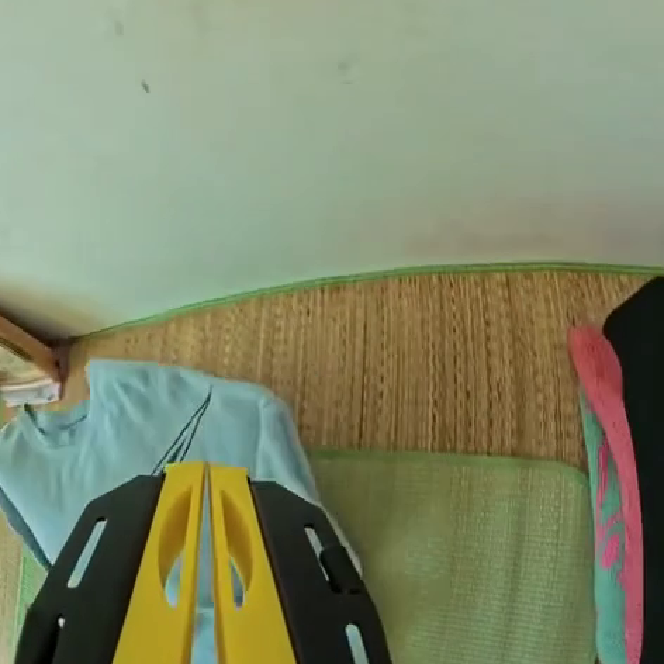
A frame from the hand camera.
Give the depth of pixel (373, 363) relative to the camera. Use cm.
60.8 centimeters
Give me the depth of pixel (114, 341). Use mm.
836 millimeters
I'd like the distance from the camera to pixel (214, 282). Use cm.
71.8 centimeters
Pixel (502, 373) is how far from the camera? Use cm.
54.9 centimeters
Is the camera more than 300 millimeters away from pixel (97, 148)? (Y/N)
Y
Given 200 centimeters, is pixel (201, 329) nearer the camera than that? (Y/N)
Y
